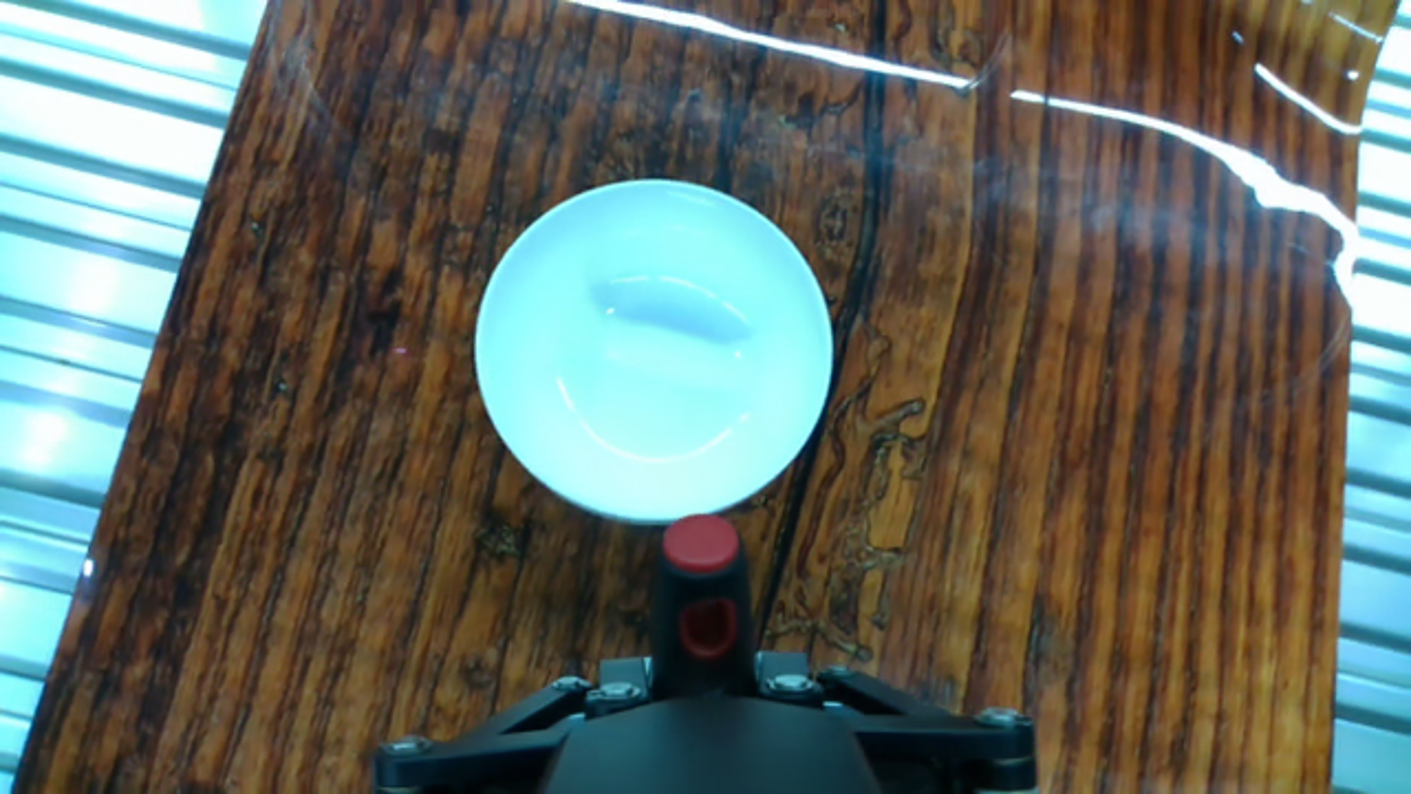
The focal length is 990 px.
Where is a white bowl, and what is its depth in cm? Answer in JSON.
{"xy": [653, 331], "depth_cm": 49.7}
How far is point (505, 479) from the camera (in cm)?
48.7
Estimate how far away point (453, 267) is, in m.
0.51
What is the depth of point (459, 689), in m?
0.46
